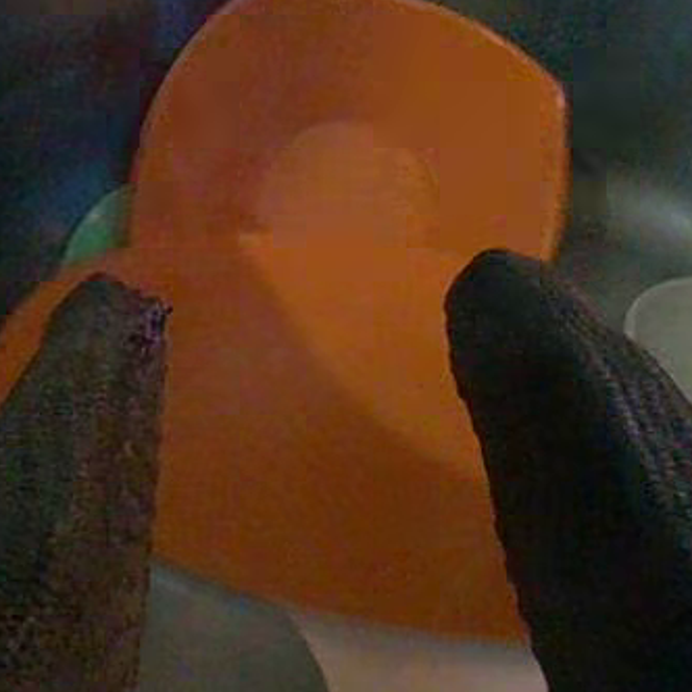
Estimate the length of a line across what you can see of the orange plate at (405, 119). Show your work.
True size ≈ 17.7 cm
Edges: (154, 105), (564, 128)
Size in the image = sqrt((564 - 154)^2 + (128 - 105)^2) = 411 px
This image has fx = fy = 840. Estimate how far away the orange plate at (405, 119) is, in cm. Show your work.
Distance from the camera = focal length * true size / size in the image = 840 * 17.7 / 411 = 36.2 cm
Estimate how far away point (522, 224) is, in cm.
35.2
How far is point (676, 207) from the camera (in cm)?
46.9
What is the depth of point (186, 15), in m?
0.381
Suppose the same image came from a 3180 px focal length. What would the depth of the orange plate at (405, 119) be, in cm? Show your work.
Distance from the camera = focal length * true size / size in the image = 3180 * 17.7 / 411 = 136.9 cm
